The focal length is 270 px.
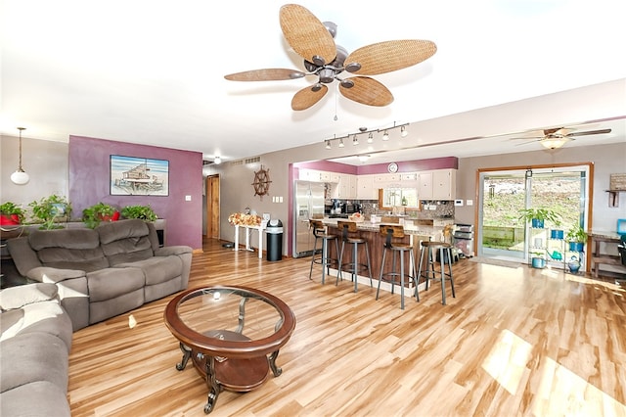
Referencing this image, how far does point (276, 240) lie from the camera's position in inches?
234

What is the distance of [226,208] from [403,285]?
6.02m

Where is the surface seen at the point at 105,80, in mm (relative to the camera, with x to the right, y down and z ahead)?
(-2014, -1237, 2650)

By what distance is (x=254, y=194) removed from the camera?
23.5ft

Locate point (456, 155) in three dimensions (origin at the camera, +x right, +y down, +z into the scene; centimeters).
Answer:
(330, -123, 630)

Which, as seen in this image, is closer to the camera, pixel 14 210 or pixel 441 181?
pixel 14 210

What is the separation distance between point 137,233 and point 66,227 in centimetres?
102

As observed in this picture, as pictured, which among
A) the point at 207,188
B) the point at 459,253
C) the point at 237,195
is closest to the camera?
the point at 459,253

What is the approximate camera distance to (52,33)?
191 cm

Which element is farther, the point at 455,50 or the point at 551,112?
the point at 551,112

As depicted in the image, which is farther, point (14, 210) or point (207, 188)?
point (207, 188)

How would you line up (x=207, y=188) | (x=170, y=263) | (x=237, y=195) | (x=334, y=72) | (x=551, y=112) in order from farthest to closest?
1. (x=207, y=188)
2. (x=237, y=195)
3. (x=170, y=263)
4. (x=551, y=112)
5. (x=334, y=72)

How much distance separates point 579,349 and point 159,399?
3508 millimetres

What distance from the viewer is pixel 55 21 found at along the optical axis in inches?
70.3

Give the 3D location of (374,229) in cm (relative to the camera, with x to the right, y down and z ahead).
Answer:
(92, 32, 410)

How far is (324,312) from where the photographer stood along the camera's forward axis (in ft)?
10.7

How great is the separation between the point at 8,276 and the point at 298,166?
15.8ft

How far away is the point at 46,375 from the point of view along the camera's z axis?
1.45 meters

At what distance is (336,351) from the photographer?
2.43 m

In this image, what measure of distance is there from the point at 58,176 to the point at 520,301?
8979 mm

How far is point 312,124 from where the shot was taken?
415 cm

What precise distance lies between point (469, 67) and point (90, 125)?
5271 millimetres

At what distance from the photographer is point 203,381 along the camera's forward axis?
6.67 ft
